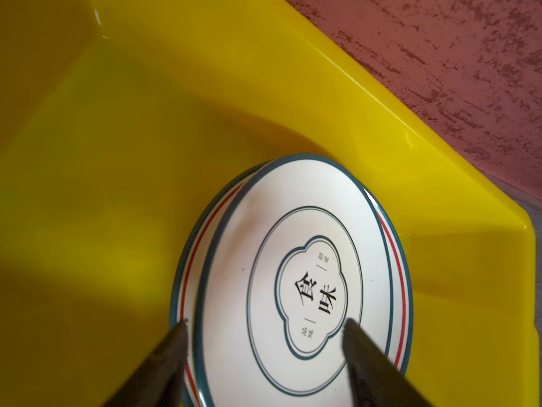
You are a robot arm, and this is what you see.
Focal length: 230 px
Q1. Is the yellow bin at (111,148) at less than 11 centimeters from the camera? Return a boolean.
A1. False

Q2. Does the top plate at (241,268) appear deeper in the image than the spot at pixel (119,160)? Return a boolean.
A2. False

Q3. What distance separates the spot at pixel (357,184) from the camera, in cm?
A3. Close to 19.1 centimeters.

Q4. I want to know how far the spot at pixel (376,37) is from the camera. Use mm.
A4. It's about 202 millimeters away.

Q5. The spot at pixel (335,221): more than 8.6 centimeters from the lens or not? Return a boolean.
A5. True

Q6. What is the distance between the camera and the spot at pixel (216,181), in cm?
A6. 18.0 centimeters, roughly.

